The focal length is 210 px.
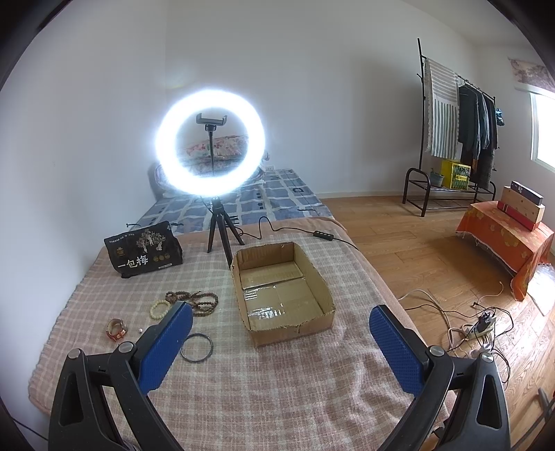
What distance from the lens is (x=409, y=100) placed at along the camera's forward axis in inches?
59.47

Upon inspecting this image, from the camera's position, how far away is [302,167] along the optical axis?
1834mm

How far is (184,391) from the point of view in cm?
28.2

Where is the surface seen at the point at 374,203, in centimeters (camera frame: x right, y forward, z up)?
(90.5, 185.9, 35.2)

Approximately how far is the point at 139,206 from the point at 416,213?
2153mm

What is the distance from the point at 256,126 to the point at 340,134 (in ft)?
5.076

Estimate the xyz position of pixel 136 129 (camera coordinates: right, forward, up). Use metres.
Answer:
(-0.859, 0.949, 0.676)

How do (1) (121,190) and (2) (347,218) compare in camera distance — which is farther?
(2) (347,218)

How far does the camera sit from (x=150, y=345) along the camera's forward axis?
0.217 ft

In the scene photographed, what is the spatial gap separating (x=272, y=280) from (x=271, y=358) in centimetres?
21.4

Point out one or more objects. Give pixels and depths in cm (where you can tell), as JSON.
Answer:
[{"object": "clothes rack", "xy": [422, 116]}, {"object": "bangle", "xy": [197, 347]}, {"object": "empty cardboard box", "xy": [283, 288], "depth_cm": 50.7}, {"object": "power strip", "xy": [478, 334]}, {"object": "switch", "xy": [324, 234], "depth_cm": 70.7}]

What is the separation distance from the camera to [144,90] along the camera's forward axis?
0.935 meters

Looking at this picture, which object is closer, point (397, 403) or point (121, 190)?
point (397, 403)

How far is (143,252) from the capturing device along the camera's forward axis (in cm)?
55.8

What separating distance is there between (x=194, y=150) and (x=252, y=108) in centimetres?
91.9

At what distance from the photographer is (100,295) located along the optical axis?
1.560 ft

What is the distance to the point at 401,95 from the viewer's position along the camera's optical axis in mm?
1487
